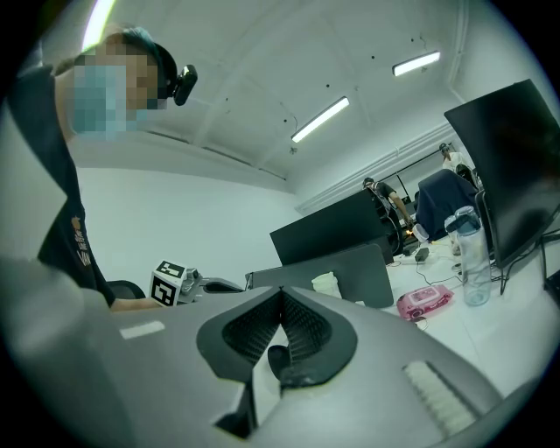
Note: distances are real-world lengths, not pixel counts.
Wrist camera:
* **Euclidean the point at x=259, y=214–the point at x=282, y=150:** 179.2 centimeters
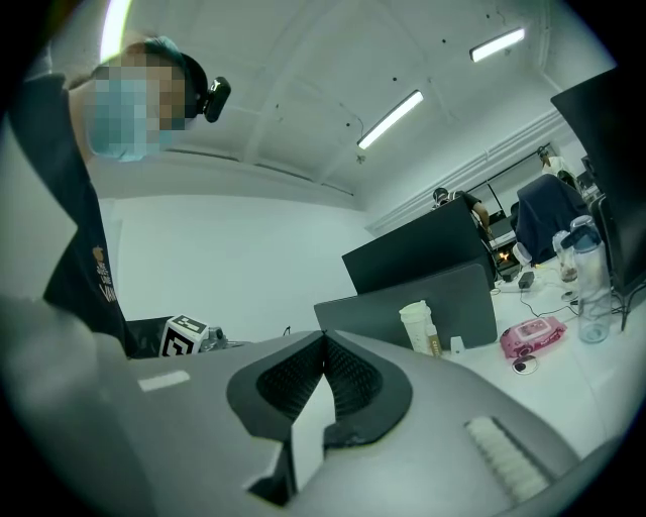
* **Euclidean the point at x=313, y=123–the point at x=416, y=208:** 238.1 centimeters
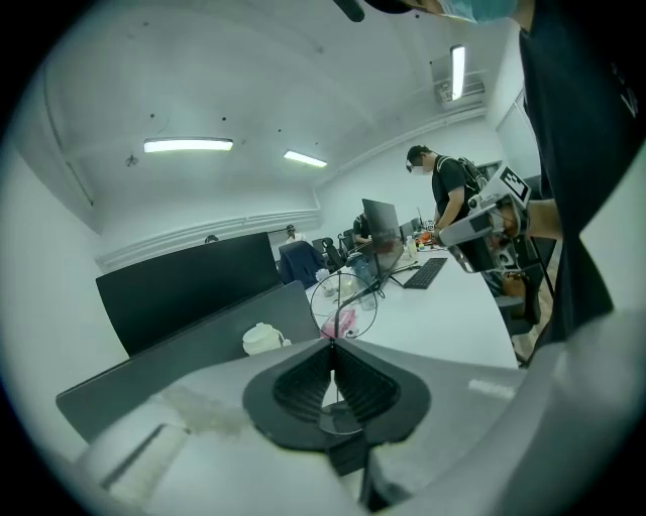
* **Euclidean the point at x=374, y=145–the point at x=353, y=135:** 55.1 centimeters
